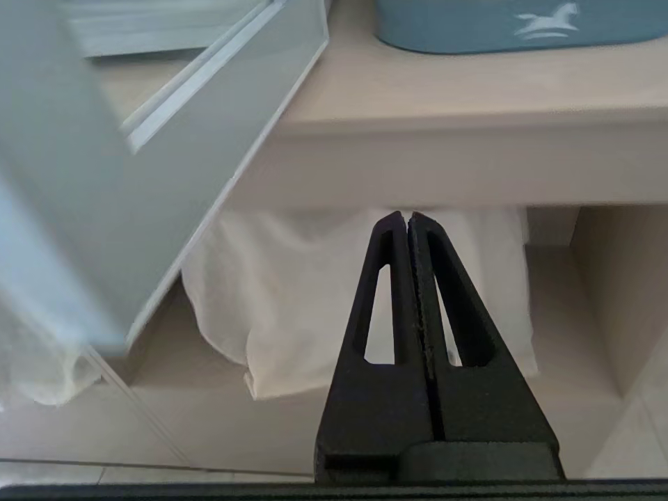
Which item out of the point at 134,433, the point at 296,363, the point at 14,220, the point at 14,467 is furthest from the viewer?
the point at 14,467

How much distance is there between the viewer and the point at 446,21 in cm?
42.6

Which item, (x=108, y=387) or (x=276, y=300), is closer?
(x=276, y=300)

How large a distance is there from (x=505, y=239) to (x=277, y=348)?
15.78 inches

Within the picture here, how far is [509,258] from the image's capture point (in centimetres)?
63.5

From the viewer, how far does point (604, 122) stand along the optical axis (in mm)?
347

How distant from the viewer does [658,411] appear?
1025 mm

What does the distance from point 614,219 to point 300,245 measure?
49.8 centimetres

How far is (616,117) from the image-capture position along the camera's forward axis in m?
0.343

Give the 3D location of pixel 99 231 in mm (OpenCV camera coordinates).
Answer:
(-92, -8, 184)

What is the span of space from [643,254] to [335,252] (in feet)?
1.420

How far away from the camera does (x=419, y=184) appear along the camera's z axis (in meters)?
0.421

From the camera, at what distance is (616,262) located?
67.6 cm

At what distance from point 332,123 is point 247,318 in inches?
17.60

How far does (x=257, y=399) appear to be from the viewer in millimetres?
752

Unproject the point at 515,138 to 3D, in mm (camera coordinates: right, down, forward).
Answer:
(155, -96, 373)

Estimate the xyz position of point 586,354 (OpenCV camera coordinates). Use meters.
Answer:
(0.423, 0.175, 0.720)

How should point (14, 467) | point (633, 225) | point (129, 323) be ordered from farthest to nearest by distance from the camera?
point (14, 467) → point (633, 225) → point (129, 323)

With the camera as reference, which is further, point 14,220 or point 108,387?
point 108,387

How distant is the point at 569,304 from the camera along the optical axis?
788 millimetres

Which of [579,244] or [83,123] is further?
[579,244]

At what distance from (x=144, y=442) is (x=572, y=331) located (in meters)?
0.900

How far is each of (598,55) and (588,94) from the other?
0.273 ft
